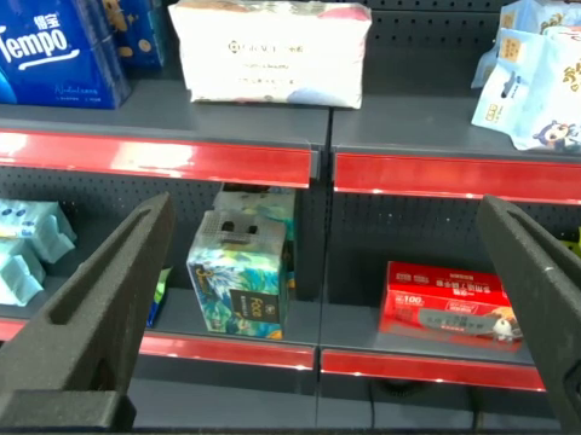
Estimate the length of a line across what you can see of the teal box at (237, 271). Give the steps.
Physical span ~ 20.3 cm
Endpoints: (237, 213), (237, 334)
Span in the image = 334 - 213 = 121 px
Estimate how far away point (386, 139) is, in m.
0.412
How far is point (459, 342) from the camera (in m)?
0.678
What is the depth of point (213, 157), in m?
0.410
